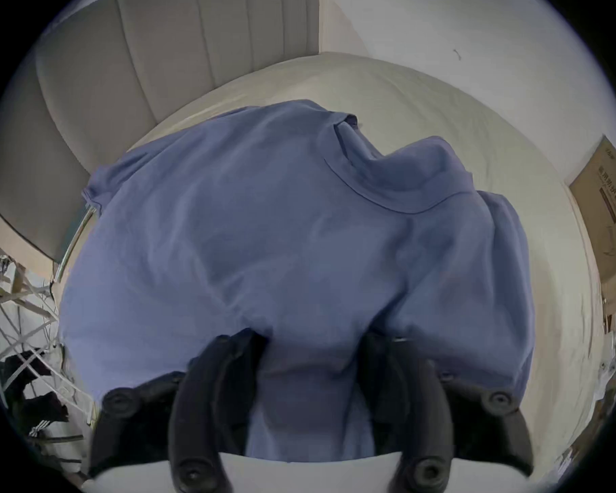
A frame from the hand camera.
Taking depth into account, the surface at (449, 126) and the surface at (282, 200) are 30.3 cm apart.
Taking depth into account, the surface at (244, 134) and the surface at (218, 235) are 12.9 cm apart.
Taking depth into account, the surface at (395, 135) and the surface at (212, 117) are 24.4 cm apart.
